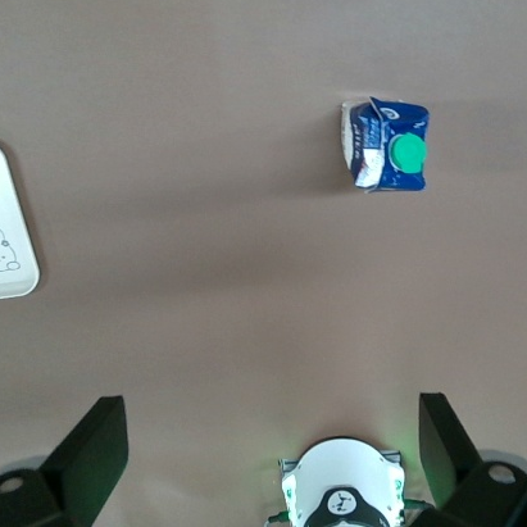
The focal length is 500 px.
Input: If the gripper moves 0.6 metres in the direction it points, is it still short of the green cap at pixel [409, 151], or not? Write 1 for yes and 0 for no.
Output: 0
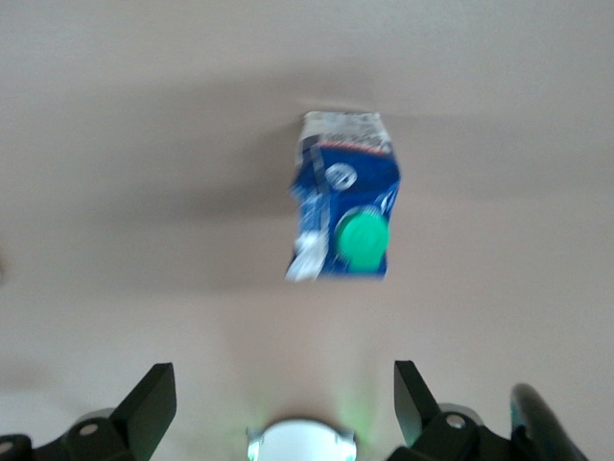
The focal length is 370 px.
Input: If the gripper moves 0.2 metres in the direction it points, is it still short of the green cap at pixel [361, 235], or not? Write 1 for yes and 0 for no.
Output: 0
